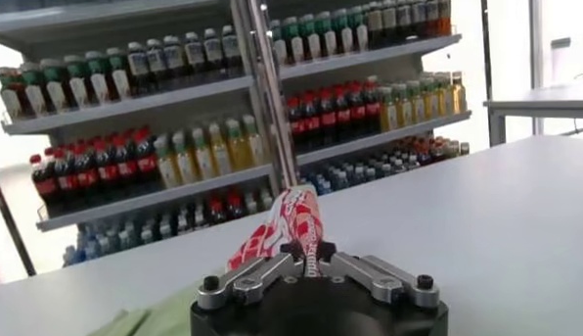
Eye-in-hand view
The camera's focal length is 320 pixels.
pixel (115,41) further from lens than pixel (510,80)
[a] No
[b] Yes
a
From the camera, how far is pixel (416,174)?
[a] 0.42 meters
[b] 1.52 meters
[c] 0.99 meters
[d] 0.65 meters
d
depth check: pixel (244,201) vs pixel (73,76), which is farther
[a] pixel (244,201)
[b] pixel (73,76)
a
